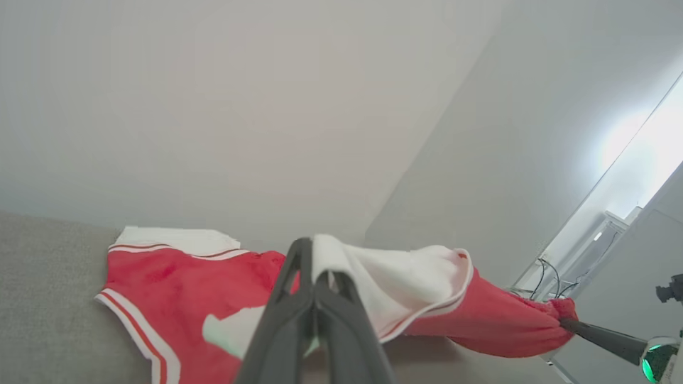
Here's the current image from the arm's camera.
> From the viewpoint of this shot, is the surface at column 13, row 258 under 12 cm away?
No.
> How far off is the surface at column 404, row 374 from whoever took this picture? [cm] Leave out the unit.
36.4
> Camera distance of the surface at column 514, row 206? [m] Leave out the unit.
1.012
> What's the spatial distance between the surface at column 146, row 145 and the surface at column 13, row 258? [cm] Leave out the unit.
27.1
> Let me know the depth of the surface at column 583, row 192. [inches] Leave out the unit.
45.2
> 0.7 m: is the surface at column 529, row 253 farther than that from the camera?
Yes.
